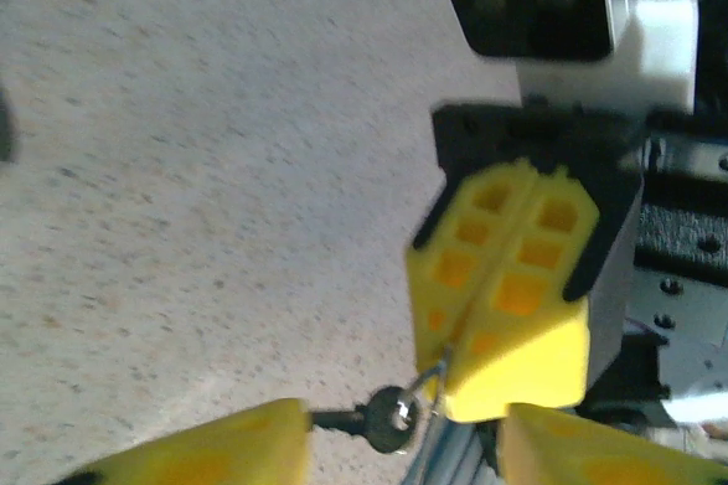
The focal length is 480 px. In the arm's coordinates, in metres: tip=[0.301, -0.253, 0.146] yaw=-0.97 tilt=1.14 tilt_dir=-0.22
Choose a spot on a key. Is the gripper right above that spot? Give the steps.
Key: at (395, 421)
Spot straight below the gripper: (73, 388)
Error right in the picture ≈ 0.017 m
Error up in the picture ≈ -0.002 m
Picture right, in the arm's axes = (cos(yaw), sin(yaw)) = (cos(-0.97), sin(-0.97)) = (0.565, -0.825)
Picture up, in the arm's axes = (-sin(yaw), cos(yaw)) = (0.825, 0.565)
Move = error right * picture right + error up * picture up = 0.017 * (0.565, -0.825) + (-0.002) * (0.825, 0.565) = (0.008, -0.015) m
Target = tip + move = (0.301, -0.253) + (0.008, -0.015) = (0.309, -0.268) m
Length of the move = sqrt(0.008^2 + (-0.015)^2) = 0.017 m
Lined up (within 0.02 m)? 0.017 < 0.02, so yes
